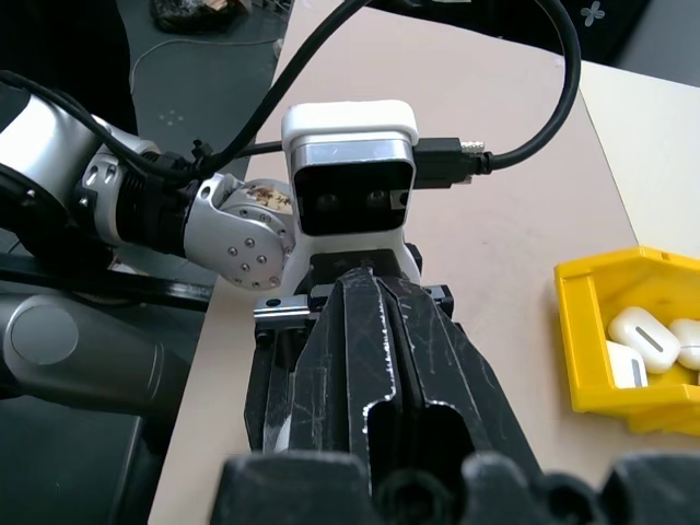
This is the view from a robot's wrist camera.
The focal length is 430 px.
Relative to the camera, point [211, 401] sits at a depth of 28 centimeters.
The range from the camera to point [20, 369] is 37 centimeters.
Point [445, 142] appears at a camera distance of 16 centimeters.
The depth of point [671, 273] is 33 centimeters.
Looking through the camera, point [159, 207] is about 24 centimeters away.
